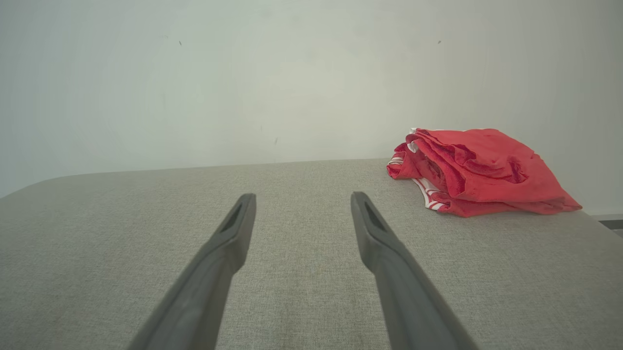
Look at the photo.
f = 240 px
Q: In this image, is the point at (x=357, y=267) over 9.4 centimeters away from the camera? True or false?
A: true
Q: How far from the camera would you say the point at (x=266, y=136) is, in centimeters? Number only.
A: 62.9
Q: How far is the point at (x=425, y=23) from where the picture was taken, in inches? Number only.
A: 19.6
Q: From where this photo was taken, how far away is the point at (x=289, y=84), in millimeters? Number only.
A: 568
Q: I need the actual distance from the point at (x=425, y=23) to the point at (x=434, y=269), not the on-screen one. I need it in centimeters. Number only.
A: 53.1
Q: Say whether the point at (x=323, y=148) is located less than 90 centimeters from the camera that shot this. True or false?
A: true
